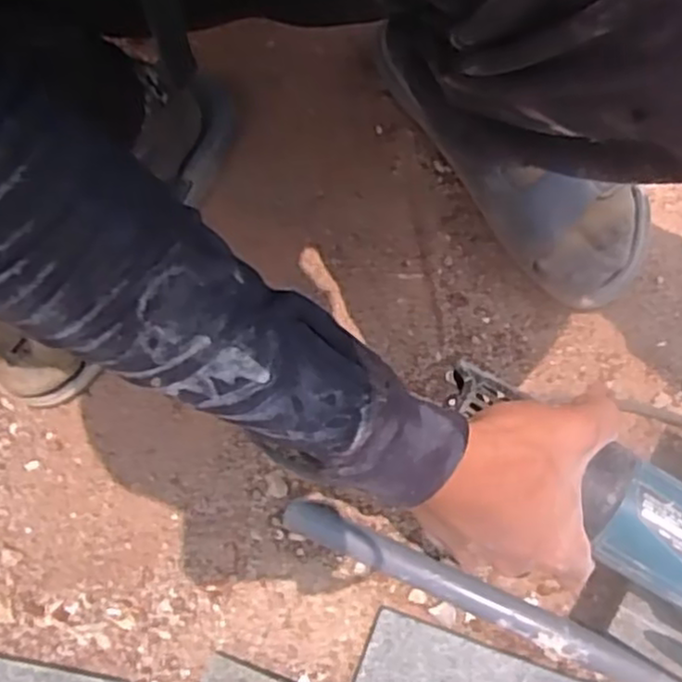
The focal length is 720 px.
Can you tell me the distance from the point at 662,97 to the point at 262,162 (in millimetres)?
452

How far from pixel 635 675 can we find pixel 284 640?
225 mm

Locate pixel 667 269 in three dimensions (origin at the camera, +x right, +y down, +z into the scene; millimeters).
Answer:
(243, -52, 515)

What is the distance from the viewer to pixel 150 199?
0.925 feet

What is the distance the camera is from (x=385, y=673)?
17.02 inches

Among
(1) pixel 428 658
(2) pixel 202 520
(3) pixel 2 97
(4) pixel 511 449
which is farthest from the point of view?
(2) pixel 202 520

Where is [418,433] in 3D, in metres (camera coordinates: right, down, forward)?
(0.032, 0.038, 0.285)

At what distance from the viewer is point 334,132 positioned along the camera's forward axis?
23.11 inches

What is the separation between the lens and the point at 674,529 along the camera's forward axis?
12.87 inches

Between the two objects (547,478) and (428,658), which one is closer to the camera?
(547,478)

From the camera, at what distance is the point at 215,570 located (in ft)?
1.557

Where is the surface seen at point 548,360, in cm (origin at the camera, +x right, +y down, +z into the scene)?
(14.9, 1.6, 50.2)

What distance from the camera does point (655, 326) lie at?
50.6 centimetres

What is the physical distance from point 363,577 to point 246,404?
23.5cm

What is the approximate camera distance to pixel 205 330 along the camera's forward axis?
10.79 inches

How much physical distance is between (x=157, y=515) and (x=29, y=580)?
0.298 ft

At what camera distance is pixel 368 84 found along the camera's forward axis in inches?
23.03

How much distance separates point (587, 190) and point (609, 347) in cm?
11.2

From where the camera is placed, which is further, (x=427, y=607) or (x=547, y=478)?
(x=427, y=607)

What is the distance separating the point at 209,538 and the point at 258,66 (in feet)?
1.206

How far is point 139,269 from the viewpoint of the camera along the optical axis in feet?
0.877

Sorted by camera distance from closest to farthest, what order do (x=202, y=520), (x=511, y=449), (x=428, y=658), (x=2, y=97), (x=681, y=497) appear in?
(x=2, y=97) → (x=511, y=449) → (x=681, y=497) → (x=428, y=658) → (x=202, y=520)

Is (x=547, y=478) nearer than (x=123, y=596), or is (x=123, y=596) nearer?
(x=547, y=478)
